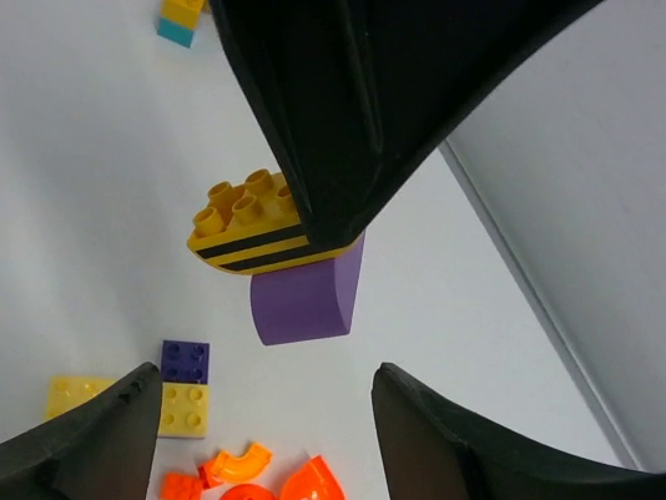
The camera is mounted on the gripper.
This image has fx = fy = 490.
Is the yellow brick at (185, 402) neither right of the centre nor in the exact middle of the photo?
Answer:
yes
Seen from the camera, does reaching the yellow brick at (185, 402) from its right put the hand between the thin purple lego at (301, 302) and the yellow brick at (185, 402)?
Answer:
yes
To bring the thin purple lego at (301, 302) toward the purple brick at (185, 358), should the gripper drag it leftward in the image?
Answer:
yes
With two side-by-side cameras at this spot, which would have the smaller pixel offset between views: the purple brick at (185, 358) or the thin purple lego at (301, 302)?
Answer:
the purple brick
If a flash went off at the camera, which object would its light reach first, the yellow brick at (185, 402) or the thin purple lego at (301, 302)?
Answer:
the thin purple lego
